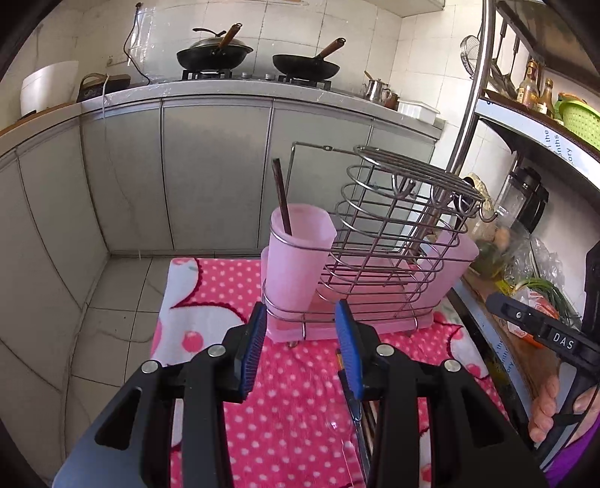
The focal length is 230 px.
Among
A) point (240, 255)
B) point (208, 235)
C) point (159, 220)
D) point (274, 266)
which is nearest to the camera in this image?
point (274, 266)

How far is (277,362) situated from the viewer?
0.849 ft

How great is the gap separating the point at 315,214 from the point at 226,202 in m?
0.724

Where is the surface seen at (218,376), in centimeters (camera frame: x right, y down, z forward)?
(-2.9, 4.5, 6.8)

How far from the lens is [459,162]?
0.424 m

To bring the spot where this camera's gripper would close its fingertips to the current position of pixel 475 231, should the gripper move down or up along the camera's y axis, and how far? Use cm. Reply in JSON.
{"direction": "up", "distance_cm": 7.2}

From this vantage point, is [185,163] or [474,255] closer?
[474,255]

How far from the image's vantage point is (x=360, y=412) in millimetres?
211

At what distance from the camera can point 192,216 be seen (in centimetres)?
86.1

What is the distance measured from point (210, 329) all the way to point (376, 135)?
2.885ft

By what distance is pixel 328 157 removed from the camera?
84.1 centimetres

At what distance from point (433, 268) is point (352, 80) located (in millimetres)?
1335

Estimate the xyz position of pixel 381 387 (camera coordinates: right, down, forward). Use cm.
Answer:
(2.7, 4.7, 6.3)

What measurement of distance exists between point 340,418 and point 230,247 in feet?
2.957

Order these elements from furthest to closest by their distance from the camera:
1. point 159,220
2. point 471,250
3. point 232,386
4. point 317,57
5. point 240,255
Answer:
1. point 240,255
2. point 159,220
3. point 317,57
4. point 471,250
5. point 232,386

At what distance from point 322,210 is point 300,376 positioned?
0.638 ft

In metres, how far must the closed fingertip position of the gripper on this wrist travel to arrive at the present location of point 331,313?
0.170

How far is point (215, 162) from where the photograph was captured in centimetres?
75.2

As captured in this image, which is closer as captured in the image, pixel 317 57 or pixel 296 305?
pixel 296 305

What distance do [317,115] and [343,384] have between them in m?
0.797

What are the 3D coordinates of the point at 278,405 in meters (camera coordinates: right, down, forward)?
(-0.025, 0.178, 0.215)

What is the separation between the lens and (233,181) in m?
0.817

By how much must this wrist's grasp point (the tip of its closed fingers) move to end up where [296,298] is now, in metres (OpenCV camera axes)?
(-0.004, 0.021, 0.114)

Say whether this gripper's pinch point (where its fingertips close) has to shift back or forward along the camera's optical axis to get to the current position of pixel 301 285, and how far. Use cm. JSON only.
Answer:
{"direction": "forward", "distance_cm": 10.0}

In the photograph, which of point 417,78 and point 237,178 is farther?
point 417,78

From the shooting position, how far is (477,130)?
64.2 centimetres

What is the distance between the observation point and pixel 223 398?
0.064 metres
